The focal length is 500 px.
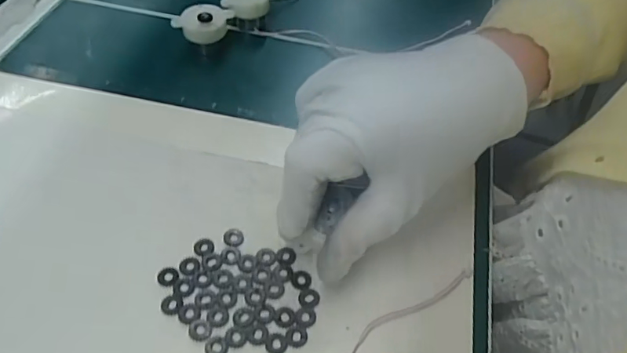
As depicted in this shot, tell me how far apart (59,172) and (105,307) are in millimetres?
95

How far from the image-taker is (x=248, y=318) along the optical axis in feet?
0.814

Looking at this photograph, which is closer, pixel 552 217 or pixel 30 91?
pixel 552 217

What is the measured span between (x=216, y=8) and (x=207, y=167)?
0.134 meters

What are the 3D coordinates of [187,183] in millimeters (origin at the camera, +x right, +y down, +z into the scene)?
(-75, 4, 301)

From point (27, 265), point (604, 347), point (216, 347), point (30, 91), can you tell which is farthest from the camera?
point (30, 91)

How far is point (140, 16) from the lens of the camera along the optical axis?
0.406 m

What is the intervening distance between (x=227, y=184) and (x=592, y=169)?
192 mm

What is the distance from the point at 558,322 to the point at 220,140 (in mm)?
218

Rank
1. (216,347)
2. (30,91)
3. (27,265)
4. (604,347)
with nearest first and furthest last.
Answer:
(604,347) → (216,347) → (27,265) → (30,91)

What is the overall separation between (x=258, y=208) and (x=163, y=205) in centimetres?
5.5

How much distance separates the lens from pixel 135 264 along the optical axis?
10.42 inches

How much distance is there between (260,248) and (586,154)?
0.551 ft

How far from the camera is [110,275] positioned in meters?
0.260

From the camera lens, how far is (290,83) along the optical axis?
0.365 meters

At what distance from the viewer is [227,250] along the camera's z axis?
270mm

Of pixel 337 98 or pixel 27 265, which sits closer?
pixel 337 98

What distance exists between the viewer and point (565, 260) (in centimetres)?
24.3

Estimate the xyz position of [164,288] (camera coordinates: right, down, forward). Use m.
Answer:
(-0.075, 0.056, 0.255)

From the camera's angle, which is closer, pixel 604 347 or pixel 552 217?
pixel 604 347

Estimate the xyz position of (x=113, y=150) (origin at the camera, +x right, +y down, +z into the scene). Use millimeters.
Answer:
(-124, -16, 312)

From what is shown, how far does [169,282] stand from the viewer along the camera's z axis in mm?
256

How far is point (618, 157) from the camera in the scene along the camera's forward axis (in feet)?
0.699
